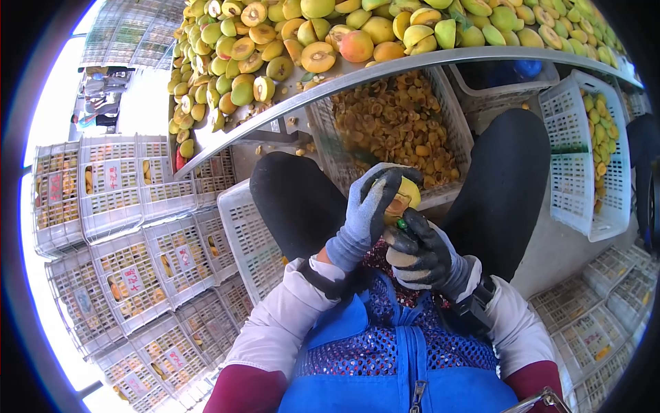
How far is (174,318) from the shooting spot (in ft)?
1.881

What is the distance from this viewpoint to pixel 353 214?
0.862 ft

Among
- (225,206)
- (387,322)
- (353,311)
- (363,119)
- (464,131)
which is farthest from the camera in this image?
(225,206)

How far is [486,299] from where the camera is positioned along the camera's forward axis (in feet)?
0.779

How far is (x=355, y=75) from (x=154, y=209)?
2.653 feet

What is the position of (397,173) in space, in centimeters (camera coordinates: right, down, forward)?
(5.9, -4.1, 23.0)

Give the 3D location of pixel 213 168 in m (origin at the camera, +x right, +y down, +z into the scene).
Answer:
(-0.627, -0.199, 0.860)

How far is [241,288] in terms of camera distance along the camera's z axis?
3.119 ft

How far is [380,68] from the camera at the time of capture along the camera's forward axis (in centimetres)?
27.0

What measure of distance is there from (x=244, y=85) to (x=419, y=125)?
48.1cm

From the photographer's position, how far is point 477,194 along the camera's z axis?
284mm

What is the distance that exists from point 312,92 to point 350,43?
0.365 ft

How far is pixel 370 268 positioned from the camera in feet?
1.044

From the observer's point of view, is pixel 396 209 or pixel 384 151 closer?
pixel 396 209

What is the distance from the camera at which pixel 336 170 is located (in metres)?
0.550

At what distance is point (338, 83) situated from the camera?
0.974 feet

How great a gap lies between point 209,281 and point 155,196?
0.442 m

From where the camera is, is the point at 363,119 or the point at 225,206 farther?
the point at 225,206

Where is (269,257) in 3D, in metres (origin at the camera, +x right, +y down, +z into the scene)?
(-0.325, 0.204, 0.859)

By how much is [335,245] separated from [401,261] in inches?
3.66

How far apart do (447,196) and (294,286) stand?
1.194ft

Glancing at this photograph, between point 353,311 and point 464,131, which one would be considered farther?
point 464,131

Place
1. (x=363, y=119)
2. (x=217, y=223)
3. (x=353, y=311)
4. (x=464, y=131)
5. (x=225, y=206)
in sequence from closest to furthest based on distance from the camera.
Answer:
(x=353, y=311)
(x=464, y=131)
(x=363, y=119)
(x=225, y=206)
(x=217, y=223)
